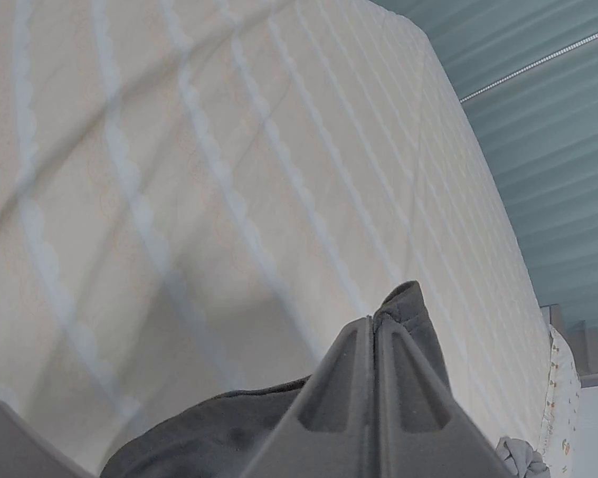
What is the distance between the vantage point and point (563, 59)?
24.32 inches

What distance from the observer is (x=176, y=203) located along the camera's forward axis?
215mm

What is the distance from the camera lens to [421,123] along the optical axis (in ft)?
1.712

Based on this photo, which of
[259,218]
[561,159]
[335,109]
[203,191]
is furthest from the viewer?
[561,159]

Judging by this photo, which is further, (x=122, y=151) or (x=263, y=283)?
(x=263, y=283)

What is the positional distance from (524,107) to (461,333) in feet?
3.596

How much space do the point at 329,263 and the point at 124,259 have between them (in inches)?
7.42

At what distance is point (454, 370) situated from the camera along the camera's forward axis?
1.306 ft

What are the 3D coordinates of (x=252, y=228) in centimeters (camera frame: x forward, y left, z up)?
(25.1, 4.2, 0.9)

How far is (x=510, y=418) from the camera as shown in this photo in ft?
1.668

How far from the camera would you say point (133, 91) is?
0.651 feet

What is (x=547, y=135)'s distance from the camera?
823 millimetres

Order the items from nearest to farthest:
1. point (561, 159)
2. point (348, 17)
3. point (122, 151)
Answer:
point (122, 151)
point (348, 17)
point (561, 159)

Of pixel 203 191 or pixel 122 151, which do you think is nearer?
pixel 122 151

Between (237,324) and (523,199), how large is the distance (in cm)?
140.4

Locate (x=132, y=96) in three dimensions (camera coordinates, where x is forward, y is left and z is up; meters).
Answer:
(0.199, 0.145, 0.108)

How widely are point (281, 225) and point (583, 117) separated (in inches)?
53.02

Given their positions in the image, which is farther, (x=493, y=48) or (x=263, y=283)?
(x=493, y=48)

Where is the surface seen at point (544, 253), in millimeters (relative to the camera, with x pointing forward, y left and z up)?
(1065, -1248, -138)

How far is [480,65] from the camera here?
0.886m

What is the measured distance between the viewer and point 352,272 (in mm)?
312

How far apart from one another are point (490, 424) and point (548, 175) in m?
1.118

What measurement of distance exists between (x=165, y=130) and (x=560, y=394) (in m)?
1.430
